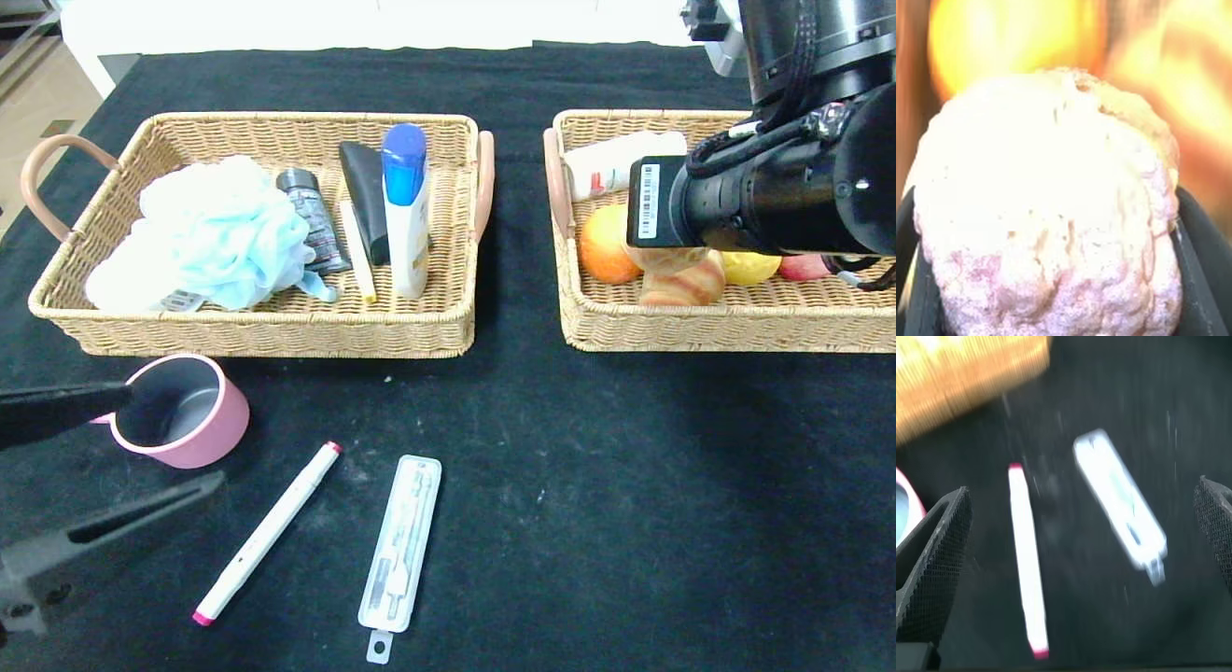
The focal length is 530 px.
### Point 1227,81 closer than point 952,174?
nope

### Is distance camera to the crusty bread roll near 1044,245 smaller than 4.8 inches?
yep

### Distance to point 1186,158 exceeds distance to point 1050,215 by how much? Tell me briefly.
The extra depth of point 1186,158 over point 1050,215 is 4.5 inches.

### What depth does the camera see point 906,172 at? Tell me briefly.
From the viewpoint of this photo, point 906,172 is 8.4 inches away.

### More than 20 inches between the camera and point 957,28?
nope

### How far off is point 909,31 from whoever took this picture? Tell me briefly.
The camera sees point 909,31 at a depth of 8.4 inches.

